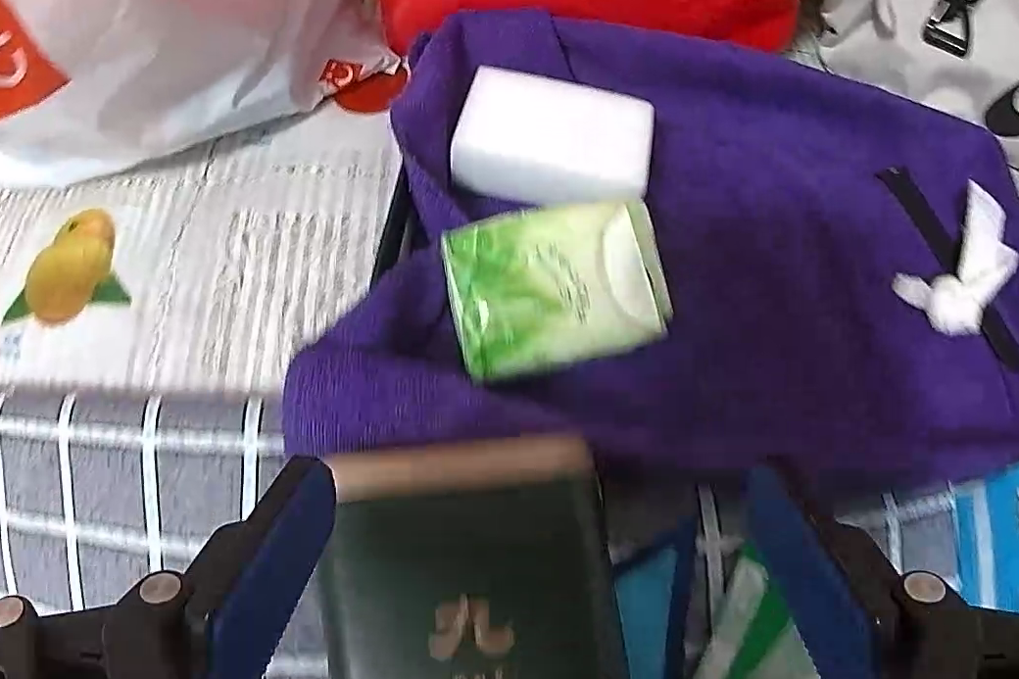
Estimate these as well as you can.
Question: To tow the purple towel at (748, 249) closer to the centre of the photo, which side of it should the rope be tied to, right or left?
Answer: Left.

Question: In a Cartesian frame with y pointing up over the image, would subtracting the y of the green tissue pack at (558, 289) from the y of the white sponge block at (553, 131) give a positive or negative number?
Answer: Positive.

Question: To slide the checked cover at (42, 505) away from the centre of the photo, which side of it should you push on, right or left?
Answer: Right.

